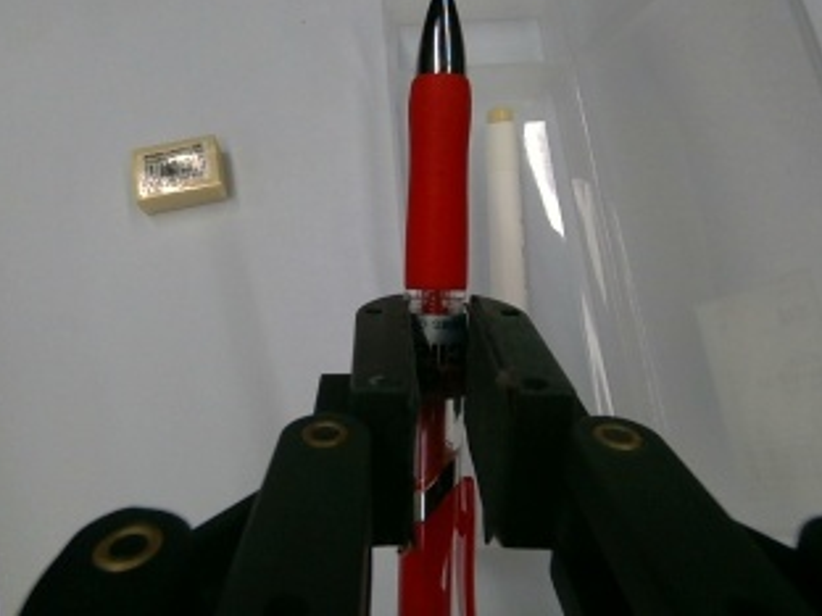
When you look at this picture and think about how far things are from the camera, which would you say is nearer, the white pen seen at (501, 209) or the red pen seen at (436, 182)?
A. the red pen
B. the white pen
A
Range to the small beige eraser seen at (177, 172)?
A. 33.3 centimetres
B. 21.3 centimetres
B
Looking at the picture, what's the actual width of the small beige eraser seen at (177, 172)?
A. 6.4 centimetres
B. 3.5 centimetres
B
